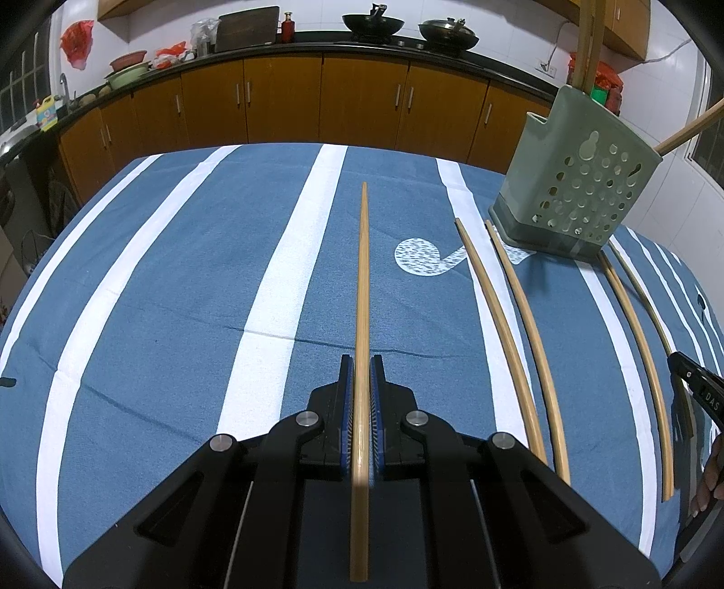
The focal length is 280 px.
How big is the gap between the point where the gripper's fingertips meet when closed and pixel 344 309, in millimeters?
36

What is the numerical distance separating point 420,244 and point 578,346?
0.141 m

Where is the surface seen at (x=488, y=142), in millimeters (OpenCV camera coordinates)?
(646, -769, 1162)

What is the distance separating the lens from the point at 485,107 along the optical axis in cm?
101.9

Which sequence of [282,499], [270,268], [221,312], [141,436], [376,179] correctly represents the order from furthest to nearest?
1. [376,179]
2. [270,268]
3. [221,312]
4. [141,436]
5. [282,499]

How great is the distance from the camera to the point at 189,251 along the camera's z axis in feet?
0.556

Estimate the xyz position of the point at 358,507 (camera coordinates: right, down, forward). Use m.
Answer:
(-0.001, 0.071, 0.073)

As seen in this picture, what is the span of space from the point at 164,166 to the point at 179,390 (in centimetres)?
29.1

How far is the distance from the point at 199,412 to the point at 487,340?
0.158 m

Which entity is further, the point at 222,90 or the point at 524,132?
the point at 222,90

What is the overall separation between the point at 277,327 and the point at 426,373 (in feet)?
0.262

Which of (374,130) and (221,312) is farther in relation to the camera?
(374,130)

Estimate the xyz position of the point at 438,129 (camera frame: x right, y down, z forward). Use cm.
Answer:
(37.3, -79.8, 115.0)

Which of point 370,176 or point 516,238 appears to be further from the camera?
point 370,176

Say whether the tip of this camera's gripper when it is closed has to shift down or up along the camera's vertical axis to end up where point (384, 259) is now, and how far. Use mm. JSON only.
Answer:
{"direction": "up", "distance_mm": 57}

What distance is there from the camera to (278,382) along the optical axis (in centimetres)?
12.3

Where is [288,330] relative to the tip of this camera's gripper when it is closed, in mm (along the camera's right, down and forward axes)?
(-38, -16, 11)

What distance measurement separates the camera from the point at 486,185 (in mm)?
277

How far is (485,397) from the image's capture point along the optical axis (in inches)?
5.00

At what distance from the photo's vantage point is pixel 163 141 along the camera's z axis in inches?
45.02

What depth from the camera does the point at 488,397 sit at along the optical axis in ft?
0.417

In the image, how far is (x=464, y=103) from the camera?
1.023 m

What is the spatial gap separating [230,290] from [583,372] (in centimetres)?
23.4

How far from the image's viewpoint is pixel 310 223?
0.651 feet

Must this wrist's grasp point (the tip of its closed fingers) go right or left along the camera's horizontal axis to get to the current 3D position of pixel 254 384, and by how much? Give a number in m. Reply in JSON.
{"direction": "left", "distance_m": 0.050}

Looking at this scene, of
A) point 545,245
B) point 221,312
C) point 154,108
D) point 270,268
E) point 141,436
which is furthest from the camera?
point 154,108

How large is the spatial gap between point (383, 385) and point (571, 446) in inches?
4.93
